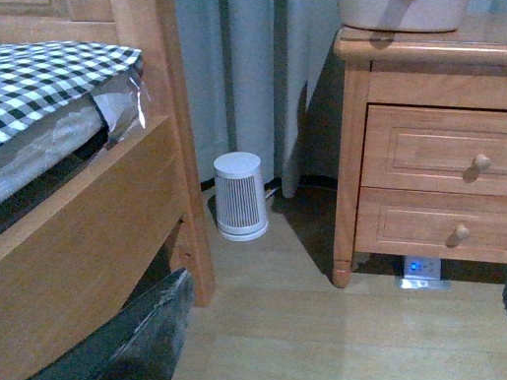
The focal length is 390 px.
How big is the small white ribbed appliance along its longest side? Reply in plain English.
22.1 cm, roughly.
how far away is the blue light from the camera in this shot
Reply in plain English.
Maybe 87.8 cm.
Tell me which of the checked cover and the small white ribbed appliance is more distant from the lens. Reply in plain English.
Looks like the small white ribbed appliance.
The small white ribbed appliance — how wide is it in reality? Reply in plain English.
I'd estimate 11.9 cm.
